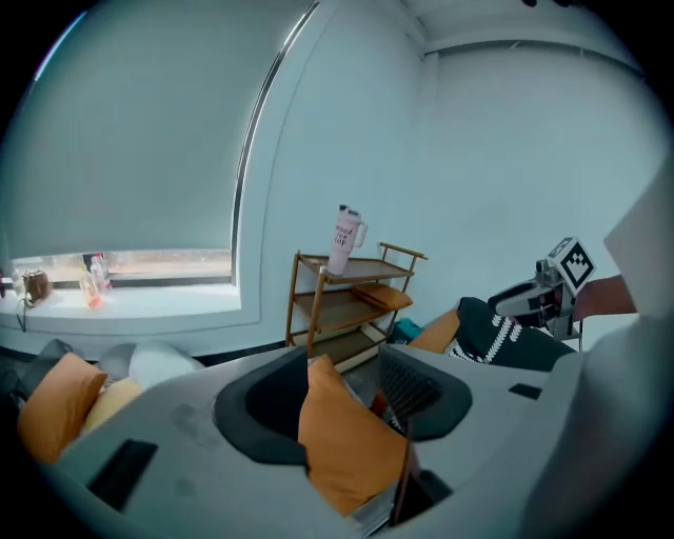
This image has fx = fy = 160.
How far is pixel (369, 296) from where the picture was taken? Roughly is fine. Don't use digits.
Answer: Ninety centimetres.
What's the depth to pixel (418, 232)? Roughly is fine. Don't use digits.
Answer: One hundred six centimetres.
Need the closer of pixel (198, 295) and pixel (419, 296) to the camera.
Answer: Pixel (198, 295).
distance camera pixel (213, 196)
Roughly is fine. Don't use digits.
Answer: Fifty-six centimetres.
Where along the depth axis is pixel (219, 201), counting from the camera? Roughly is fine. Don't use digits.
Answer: Fifty-nine centimetres.
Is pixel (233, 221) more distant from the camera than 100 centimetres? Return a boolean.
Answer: False
